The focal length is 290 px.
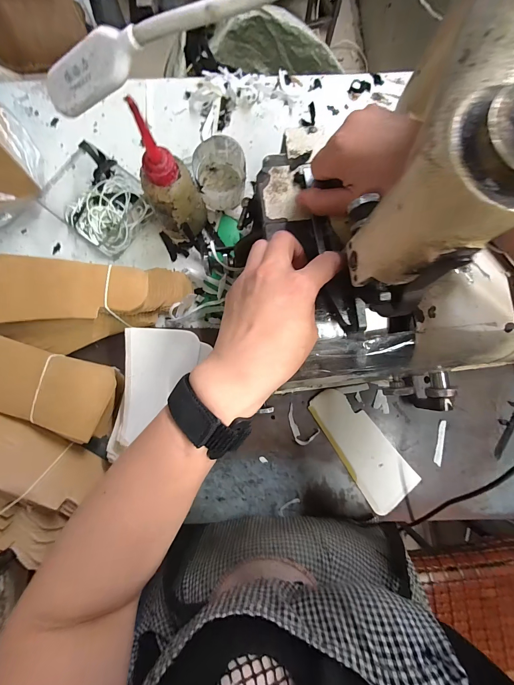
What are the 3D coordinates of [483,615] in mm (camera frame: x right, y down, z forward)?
(424, 511, 547)

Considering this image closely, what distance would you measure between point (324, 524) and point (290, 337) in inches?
11.68

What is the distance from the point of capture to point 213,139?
37.2 cm

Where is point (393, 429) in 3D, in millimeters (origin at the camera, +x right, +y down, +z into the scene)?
(185, 119, 397)

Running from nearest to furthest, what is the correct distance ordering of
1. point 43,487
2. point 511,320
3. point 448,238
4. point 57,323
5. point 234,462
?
point 448,238, point 511,320, point 43,487, point 57,323, point 234,462

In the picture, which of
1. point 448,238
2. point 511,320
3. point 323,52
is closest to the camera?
point 448,238

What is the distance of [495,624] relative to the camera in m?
0.545

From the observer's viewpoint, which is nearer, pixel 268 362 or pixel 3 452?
pixel 268 362

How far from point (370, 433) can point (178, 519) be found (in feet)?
0.903

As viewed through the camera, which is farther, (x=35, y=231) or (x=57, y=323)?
(x=35, y=231)

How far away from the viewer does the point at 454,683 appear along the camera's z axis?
0.142 metres

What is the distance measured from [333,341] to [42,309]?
32.6 centimetres

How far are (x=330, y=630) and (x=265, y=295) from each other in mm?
205

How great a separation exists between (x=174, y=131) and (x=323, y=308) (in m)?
0.362

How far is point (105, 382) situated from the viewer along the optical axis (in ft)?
1.081

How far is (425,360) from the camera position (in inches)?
11.10

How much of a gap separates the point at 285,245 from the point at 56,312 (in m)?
0.284

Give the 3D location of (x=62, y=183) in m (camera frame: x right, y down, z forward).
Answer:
(-0.266, -0.217, 0.399)

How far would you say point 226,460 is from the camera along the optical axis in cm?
38.5

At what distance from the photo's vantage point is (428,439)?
1.298 ft

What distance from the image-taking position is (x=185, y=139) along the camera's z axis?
16.55 inches

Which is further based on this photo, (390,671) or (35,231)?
(35,231)

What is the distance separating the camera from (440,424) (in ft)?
1.301
